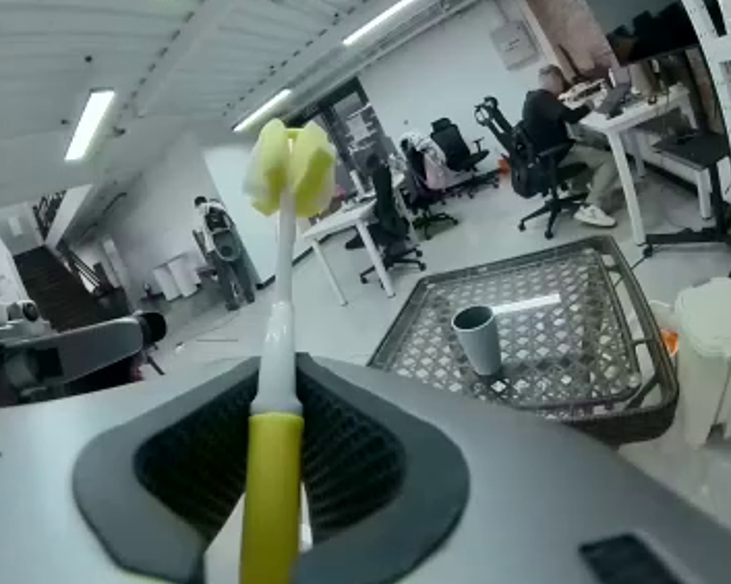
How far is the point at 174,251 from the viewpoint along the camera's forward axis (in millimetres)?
4504

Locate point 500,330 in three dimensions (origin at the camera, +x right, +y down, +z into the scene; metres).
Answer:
(0.308, 0.095, 0.746)

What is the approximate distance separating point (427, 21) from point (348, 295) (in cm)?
396.4

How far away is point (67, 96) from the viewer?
58.61 inches

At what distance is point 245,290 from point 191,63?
2.91 m

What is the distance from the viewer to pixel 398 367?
779 mm

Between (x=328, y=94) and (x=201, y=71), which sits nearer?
(x=201, y=71)

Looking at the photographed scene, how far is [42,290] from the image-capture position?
3829 millimetres

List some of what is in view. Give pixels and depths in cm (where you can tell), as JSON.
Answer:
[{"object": "yellow-and-white handle", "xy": [270, 500]}, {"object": "cup", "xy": [479, 338], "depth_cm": 58.5}]

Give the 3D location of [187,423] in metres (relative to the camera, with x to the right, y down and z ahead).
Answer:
(-0.042, 0.036, 0.072)

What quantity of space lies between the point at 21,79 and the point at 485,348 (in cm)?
303.1

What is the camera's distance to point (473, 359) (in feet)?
2.03

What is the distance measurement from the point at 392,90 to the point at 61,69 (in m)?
4.58

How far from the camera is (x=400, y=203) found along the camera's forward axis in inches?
127.12

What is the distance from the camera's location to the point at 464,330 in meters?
0.58

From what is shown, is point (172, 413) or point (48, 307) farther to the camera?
point (48, 307)

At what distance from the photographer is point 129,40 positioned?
54.55 inches

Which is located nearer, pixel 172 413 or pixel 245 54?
pixel 172 413
